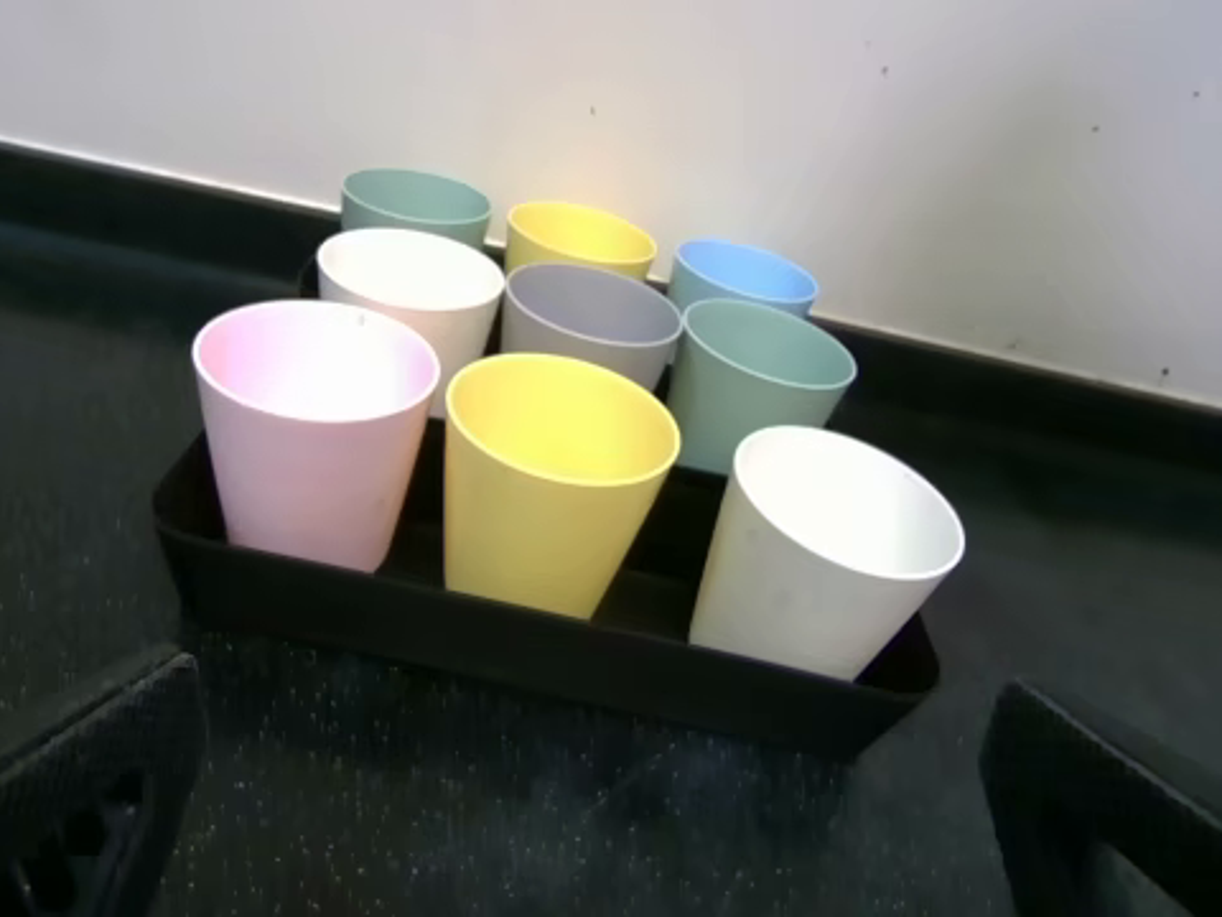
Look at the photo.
Q: From the camera's viewpoint, should the yellow cup @ (x=563, y=434) be moved left or right to close the sideways gap to the pink cup @ (x=316, y=370)?
A: left
Q: Were the white cup @ (x=808, y=615) and the pink cup @ (x=316, y=370) swapped, would the camera then see the pink cup @ (x=316, y=370) to the left or right of the white cup @ (x=808, y=615)?
A: right
Q: Pick the item nearer the photo's right edge: the yellow cup @ (x=563, y=434) or the white cup @ (x=808, y=615)?
A: the white cup
